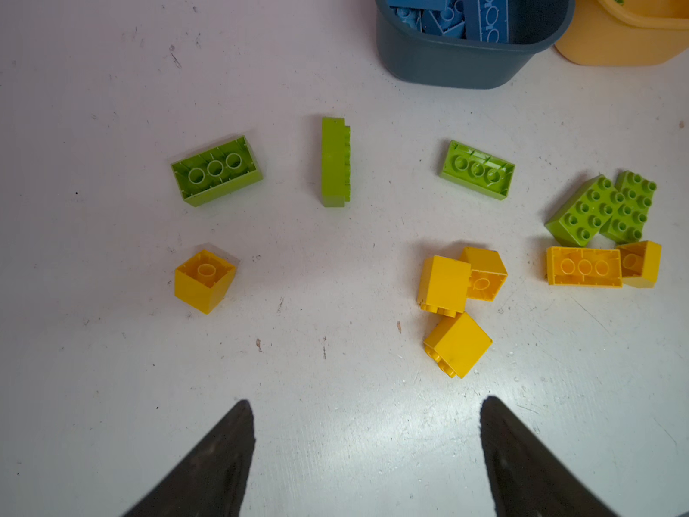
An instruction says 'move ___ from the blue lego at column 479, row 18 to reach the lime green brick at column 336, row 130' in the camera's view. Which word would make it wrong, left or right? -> right
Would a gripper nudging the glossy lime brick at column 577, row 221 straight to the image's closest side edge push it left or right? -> right
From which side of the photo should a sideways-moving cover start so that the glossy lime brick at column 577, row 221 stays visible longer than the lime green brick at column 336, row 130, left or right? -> left
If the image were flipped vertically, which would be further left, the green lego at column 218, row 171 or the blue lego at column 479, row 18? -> the green lego
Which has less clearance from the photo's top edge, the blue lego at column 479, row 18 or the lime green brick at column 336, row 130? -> the blue lego
